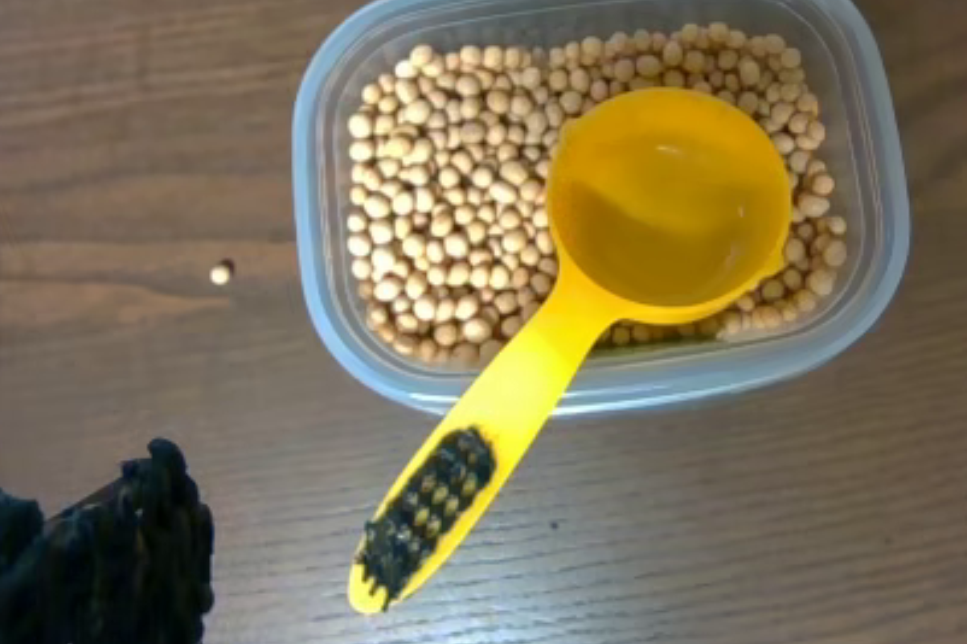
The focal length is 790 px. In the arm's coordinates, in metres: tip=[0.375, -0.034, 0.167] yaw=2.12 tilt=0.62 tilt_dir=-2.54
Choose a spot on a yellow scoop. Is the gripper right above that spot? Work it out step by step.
Yellow scoop: at (669, 186)
Going straight down, the gripper lands at: (588, 425)
Error right in the picture ≈ 0.023 m
Error up in the picture ≈ 0.068 m
Picture right, in the arm's axes = (cos(yaw), sin(yaw)) = (cos(2.12), sin(2.12)) = (-0.522, 0.853)
Picture up, in the arm's axes = (-sin(yaw), cos(yaw)) = (-0.853, -0.522)
Move = error right × picture right + error up × picture up = 0.023 × (-0.522, 0.853) + 0.068 × (-0.853, -0.522) = (-0.070, -0.016) m
New position = tip + move = (0.375, -0.034) + (-0.070, -0.016) = (0.305, -0.050) m
Length of the move = √((-0.070)² + (-0.016)²) = 0.072 m
Lined up (within 0.02 m)? 0.072 ≥ 0.02, so no
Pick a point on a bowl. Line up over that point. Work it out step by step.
Bowl: at (536, 6)
Going straight down, the gripper lands at: (588, 425)
Error right in the picture ≈ -0.014 m
Error up in the picture ≈ 0.119 m
Picture right, in the arm's axes = (cos(yaw), sin(yaw)) = (cos(2.12), sin(2.12)) = (-0.522, 0.853)
Picture up, in the arm's axes = (-sin(yaw), cos(yaw)) = (-0.853, -0.522)
Move = error right × picture right + error up × picture up = -0.014 × (-0.522, 0.853) + 0.119 × (-0.853, -0.522) = (-0.094, -0.074) m
New position = tip + move = (0.375, -0.034) + (-0.094, -0.074) = (0.281, -0.108) m
Length of the move = √((-0.094)² + (-0.074)²) = 0.120 m
Lined up already (within 0.02 m)? 0.120 ≥ 0.02, so no
